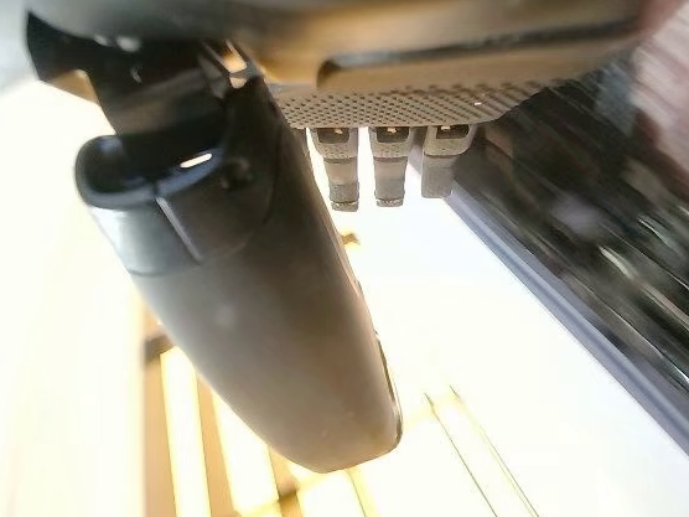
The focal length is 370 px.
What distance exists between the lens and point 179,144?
0.055 m

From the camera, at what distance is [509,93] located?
2.76 inches

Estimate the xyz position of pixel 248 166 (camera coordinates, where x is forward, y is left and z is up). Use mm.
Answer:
(57, 14, 13)

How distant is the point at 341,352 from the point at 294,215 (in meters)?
0.027

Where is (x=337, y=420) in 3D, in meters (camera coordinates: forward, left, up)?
(0.077, 0.001, -0.034)

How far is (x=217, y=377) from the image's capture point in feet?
0.222

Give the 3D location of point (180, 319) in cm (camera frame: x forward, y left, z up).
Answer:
(6.1, 2.6, -1.0)

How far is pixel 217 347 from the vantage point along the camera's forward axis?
6.2 centimetres

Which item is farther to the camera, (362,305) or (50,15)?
(362,305)

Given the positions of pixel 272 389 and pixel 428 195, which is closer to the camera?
pixel 272 389

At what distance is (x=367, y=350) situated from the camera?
0.253 ft

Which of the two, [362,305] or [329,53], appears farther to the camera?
[362,305]

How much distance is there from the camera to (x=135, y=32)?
0.051m

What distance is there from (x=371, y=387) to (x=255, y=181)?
0.162 ft

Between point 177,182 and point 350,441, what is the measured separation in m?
0.064

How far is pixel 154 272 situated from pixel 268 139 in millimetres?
26

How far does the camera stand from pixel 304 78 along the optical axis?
0.065 meters

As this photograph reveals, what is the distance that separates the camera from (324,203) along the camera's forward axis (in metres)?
0.072

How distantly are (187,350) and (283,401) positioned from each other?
19mm

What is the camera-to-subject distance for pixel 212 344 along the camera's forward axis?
62mm

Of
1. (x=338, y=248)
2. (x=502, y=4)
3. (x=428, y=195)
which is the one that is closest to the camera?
(x=502, y=4)

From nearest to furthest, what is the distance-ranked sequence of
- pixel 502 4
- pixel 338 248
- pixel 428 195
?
1. pixel 502 4
2. pixel 338 248
3. pixel 428 195
